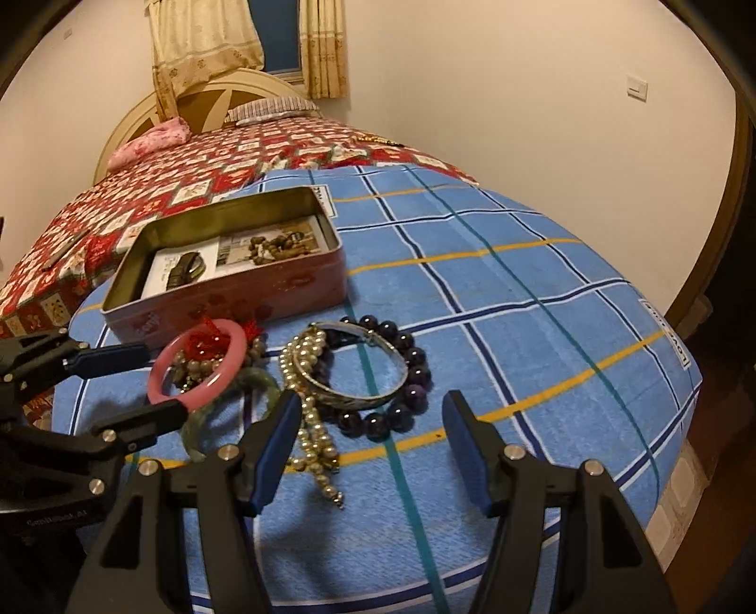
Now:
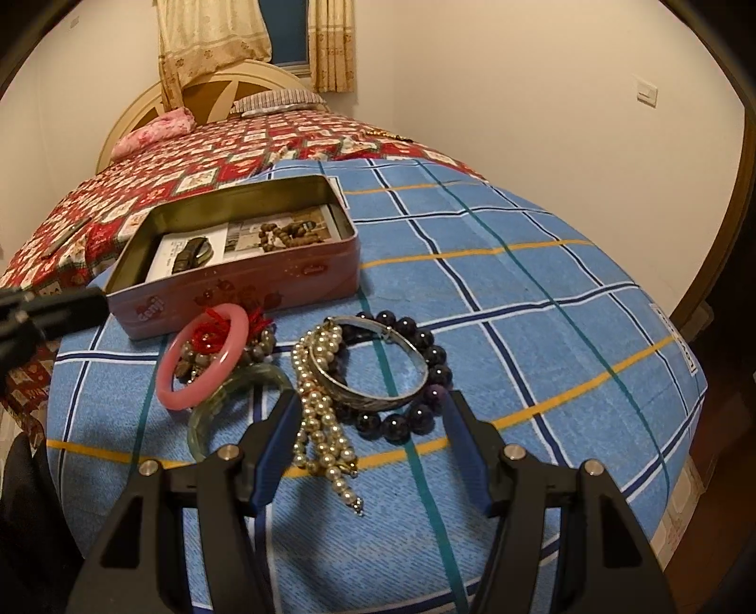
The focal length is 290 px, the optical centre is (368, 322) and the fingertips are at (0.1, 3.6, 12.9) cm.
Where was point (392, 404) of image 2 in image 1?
[371, 403]
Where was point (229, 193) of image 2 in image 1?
[220, 207]
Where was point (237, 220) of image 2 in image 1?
[228, 233]
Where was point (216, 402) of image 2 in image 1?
[209, 405]
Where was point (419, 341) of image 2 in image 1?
[400, 343]
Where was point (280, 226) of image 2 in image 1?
[269, 239]
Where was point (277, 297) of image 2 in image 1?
[267, 309]
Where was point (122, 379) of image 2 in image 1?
[121, 386]
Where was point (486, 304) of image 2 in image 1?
[468, 306]
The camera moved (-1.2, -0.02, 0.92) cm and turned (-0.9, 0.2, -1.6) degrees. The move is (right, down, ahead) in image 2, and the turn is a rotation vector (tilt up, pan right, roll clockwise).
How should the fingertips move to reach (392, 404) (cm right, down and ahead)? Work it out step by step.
Match in image 1: (371, 403)
Lens distortion: small
With the camera's turn undone = (371, 403) rotated by (0.9, -0.2, 1.6) degrees = (368, 398)
Disparity in x = 368 - 392 = -24 px
Pixels from centre = 368 - 368 = 0 px
Depth = (focal length × move right - pixels from centre × move ahead) / disparity = (290 × (-1.2) - 0 × 0.92) / (-24) = (-348 - 0) / (-24) = -348 / (-24) = 14.5 cm
Right of the camera = (x - centre x) × depth / focal length = (392 - 368) × 14.5 / 290 = 1.2 cm
Down from the camera = (y - centre y) × depth / focal length = (404 - 322) × 14.5 / 290 = 4.1 cm
Offset = (right, down, depth) - fingertips = (1.2, 4.1, 14.5) - (0.1, 3.6, 12.9) = (1.1, 0.5, 1.6) cm
Between the fingers? maybe
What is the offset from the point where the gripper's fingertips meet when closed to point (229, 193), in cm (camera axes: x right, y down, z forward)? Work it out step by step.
Match in image 1: (220, 207)
Lens distortion: too large to triangulate
Depth ≈ 25.8 cm
Right of the camera ≈ -14.6 cm
Down from the camera ≈ -13.6 cm
Offset = (right, down, depth) - fingertips = (-14.6, -13.6, 25.8) - (0.1, 3.6, 12.9) = (-14.7, -17.2, 12.9) cm
Between the fingers? no
